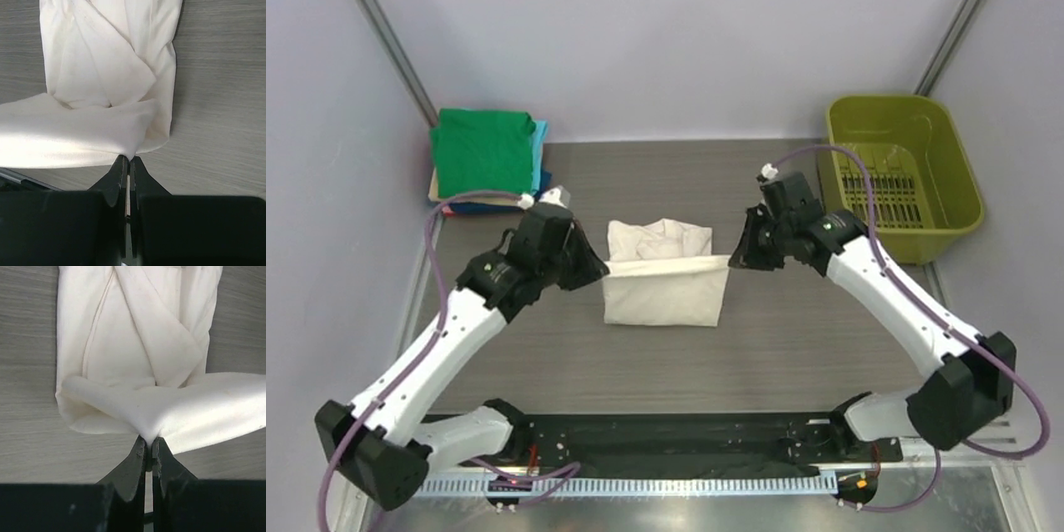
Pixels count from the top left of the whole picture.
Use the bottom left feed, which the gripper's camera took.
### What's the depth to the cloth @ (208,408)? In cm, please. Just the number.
16.8

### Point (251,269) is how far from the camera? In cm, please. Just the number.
42.2

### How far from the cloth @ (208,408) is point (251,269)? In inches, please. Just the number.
14.7

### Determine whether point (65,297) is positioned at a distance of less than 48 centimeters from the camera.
Yep.

